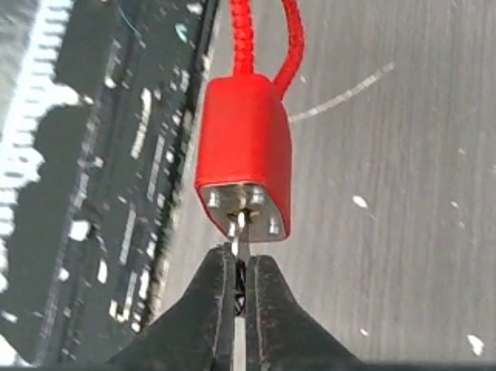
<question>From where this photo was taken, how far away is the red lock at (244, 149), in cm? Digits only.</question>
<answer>13.6</answer>
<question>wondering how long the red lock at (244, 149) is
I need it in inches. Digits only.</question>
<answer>1.3</answer>
